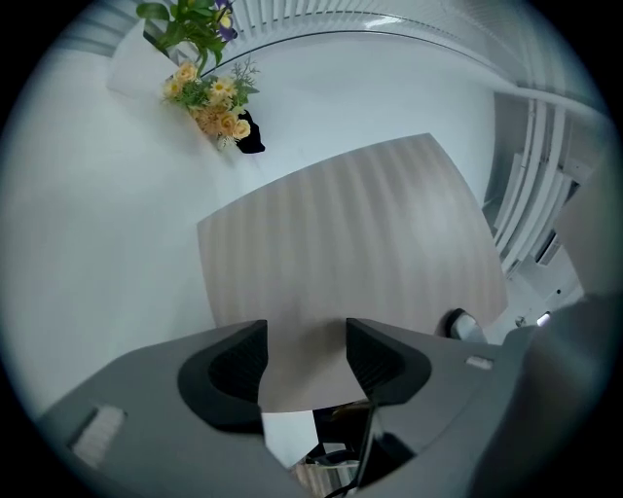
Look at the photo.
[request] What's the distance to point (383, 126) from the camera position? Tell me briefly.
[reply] Close to 53.5 cm.
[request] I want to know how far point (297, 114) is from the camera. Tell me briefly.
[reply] Roughly 46.4 cm from the viewpoint.
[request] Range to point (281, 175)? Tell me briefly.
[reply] 61.3 cm or so.
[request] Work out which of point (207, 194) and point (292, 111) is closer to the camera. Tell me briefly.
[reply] Point (207, 194) is nearer.
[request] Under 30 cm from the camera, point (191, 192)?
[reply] Yes
